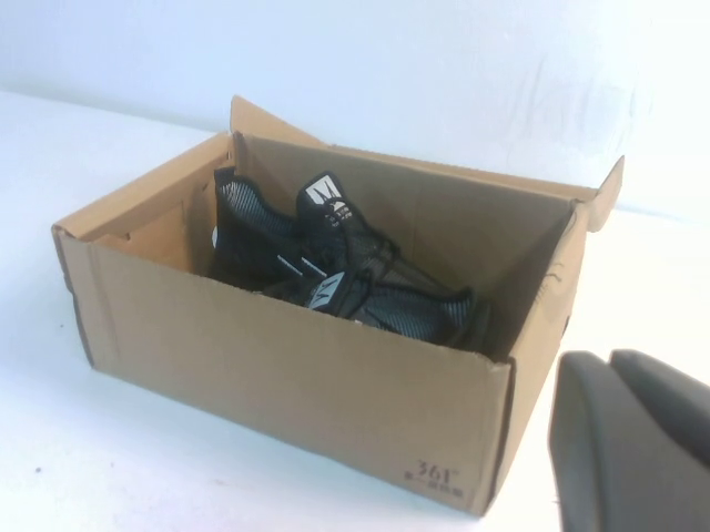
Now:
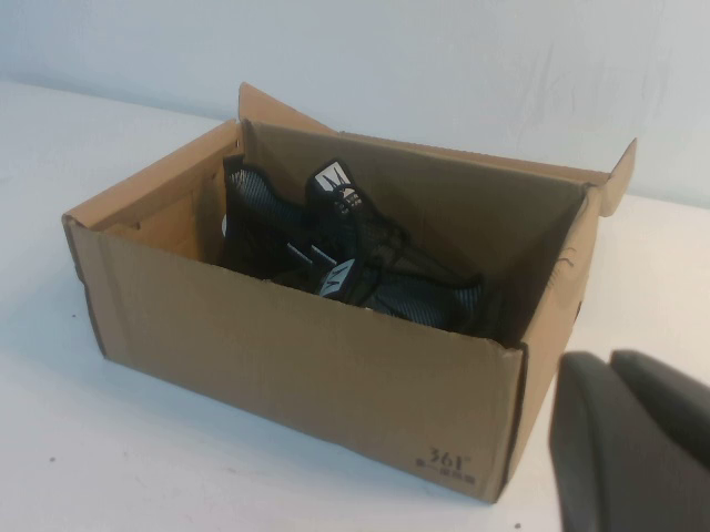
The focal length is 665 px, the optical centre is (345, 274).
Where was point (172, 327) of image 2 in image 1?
[161, 338]
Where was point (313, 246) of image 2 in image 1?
[303, 258]
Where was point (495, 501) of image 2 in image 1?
[482, 515]
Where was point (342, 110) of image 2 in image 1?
[333, 123]
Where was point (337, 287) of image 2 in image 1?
[327, 300]
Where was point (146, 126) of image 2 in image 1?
[138, 137]
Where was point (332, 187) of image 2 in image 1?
[322, 200]
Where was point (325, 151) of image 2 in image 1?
[316, 164]
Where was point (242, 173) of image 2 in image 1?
[233, 185]
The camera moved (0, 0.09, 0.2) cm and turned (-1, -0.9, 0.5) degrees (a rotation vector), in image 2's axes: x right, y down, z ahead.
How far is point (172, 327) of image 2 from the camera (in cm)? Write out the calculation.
In image 1: (161, 338)
Lens distortion: small
Without the rotation = (161, 338) rotated by (1, 0.9, -0.5) degrees = (173, 328)
Parallax in x = 173 - 172 = 1 px, too small to triangulate
Depth by eye ≈ 46.5 cm
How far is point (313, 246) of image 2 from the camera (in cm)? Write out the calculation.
In image 1: (303, 258)
Lens distortion: small
Without the rotation = (303, 258) rotated by (1, 0.9, -0.5) degrees = (313, 247)
Parallax in y = 247 - 246 = 1 px, too small to triangulate
Depth by eye ≈ 52.8 cm
